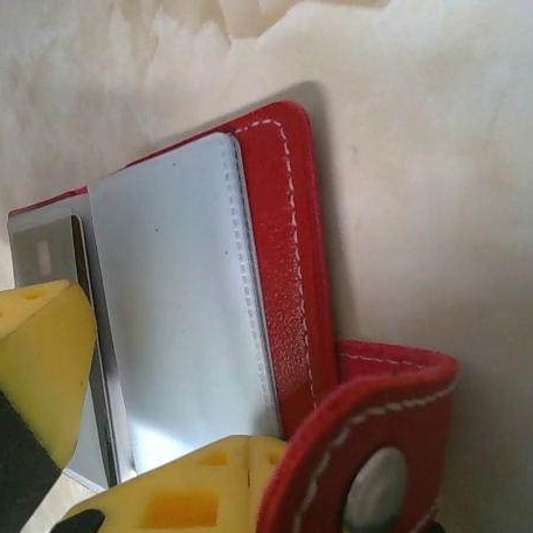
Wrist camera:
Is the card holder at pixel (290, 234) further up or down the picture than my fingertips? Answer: Up.
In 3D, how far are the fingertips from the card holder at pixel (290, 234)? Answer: 0.047 m.
